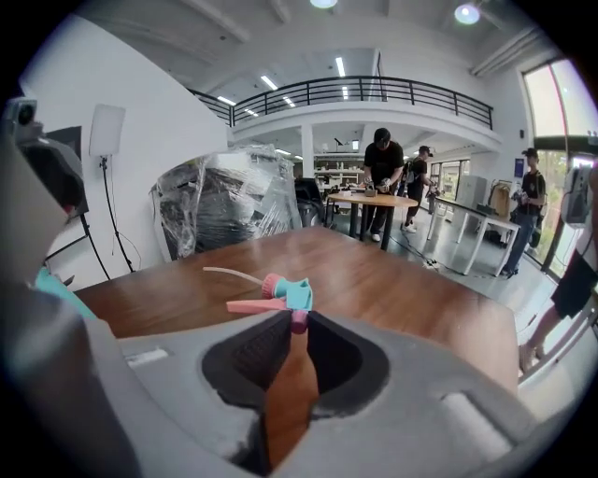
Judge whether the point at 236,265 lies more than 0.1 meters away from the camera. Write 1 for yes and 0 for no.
1

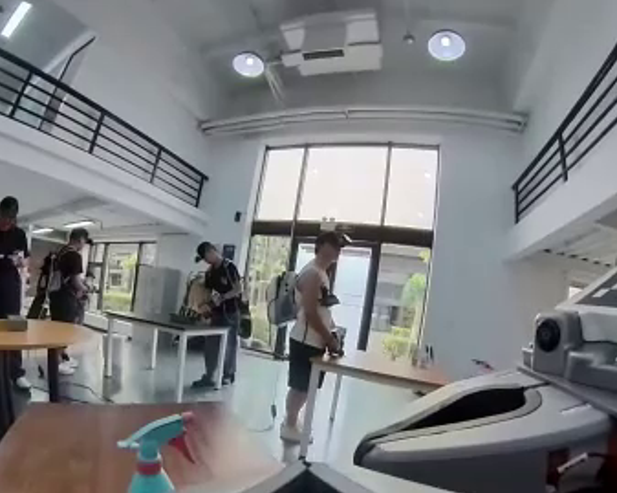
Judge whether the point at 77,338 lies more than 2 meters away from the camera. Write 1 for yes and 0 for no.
0

